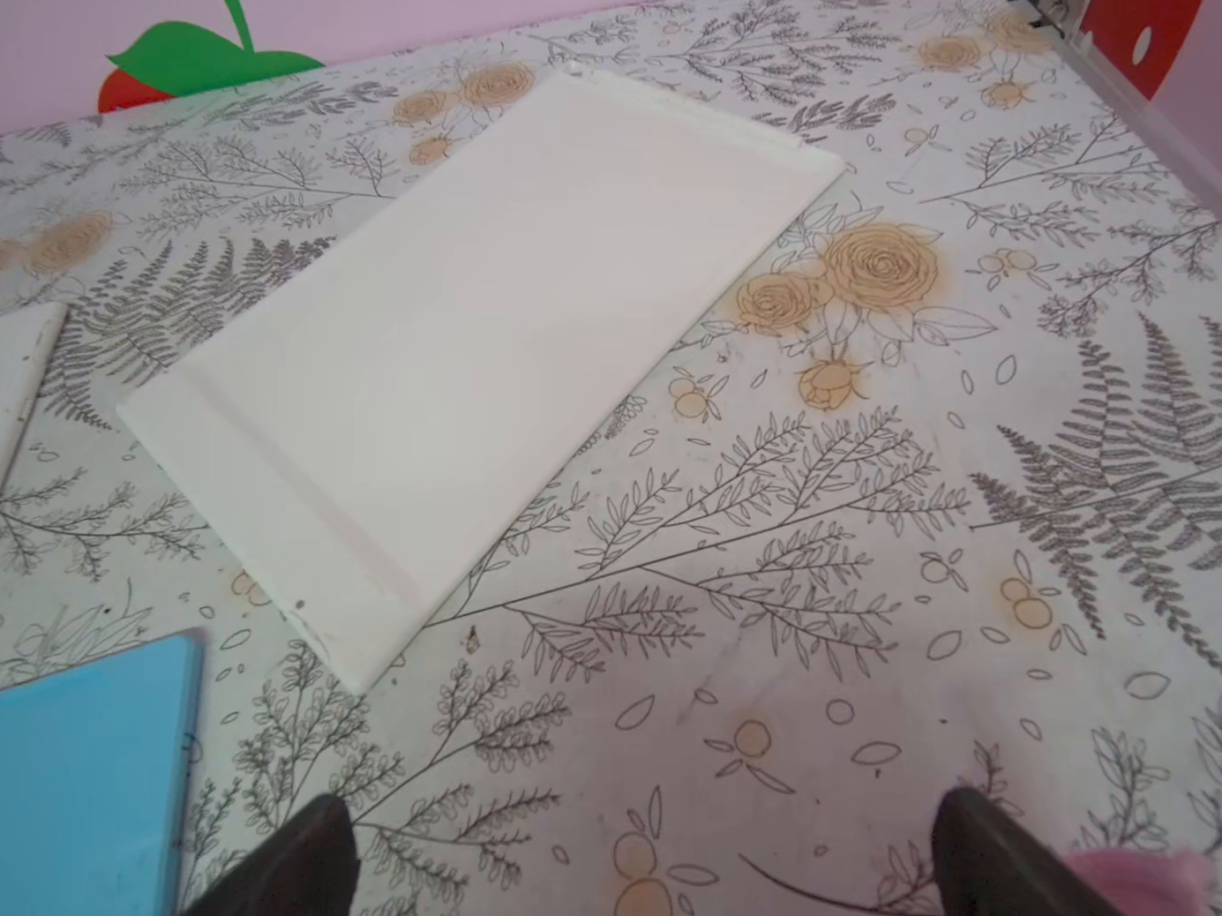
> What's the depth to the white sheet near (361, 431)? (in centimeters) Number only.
19.5
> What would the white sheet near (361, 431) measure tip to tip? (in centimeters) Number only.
24.9
